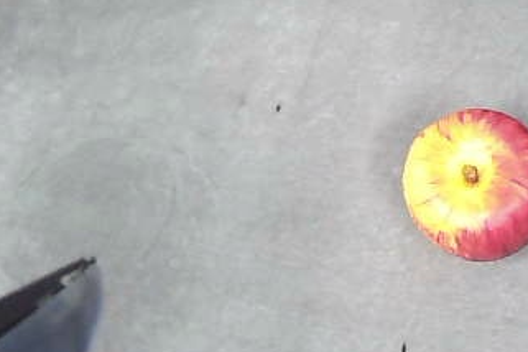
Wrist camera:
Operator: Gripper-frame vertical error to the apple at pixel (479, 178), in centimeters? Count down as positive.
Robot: 6.9
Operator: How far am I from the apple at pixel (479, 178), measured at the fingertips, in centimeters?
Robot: 21.2
